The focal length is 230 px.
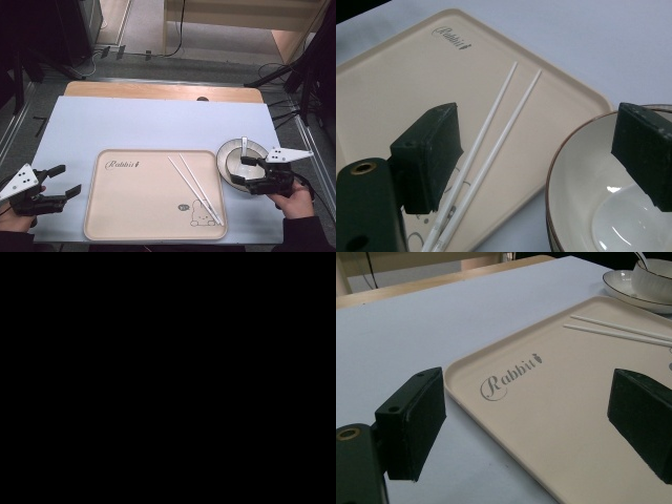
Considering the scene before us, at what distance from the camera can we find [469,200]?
20.7 centimetres

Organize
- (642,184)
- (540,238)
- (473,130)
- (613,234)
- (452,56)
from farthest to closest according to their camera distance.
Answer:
(452,56) > (473,130) > (540,238) > (613,234) > (642,184)

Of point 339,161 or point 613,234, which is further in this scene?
point 339,161

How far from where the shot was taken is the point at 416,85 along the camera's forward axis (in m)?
0.335

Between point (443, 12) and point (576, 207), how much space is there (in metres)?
0.427

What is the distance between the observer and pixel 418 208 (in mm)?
79

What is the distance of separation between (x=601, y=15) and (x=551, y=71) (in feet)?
0.509

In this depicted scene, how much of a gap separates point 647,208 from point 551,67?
0.190 m

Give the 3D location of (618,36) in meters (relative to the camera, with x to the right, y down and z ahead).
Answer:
(0.158, -0.124, 0.301)

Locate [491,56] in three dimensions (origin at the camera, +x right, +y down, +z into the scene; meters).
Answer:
(-0.017, -0.101, 0.334)

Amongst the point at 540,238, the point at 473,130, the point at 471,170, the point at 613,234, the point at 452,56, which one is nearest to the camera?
the point at 613,234

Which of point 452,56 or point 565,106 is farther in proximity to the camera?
point 452,56

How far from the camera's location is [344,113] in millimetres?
336

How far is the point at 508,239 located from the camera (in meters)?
0.182

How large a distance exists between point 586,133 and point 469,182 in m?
0.123

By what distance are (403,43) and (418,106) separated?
18.0cm

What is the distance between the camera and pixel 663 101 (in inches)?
8.68

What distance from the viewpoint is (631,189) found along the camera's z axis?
144 millimetres

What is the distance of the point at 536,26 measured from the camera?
0.364 meters

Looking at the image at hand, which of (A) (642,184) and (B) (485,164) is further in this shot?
(B) (485,164)

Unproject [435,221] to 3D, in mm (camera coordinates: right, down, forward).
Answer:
(-59, 83, 203)

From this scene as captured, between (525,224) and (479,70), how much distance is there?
0.697ft

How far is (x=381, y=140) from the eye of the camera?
0.935 feet
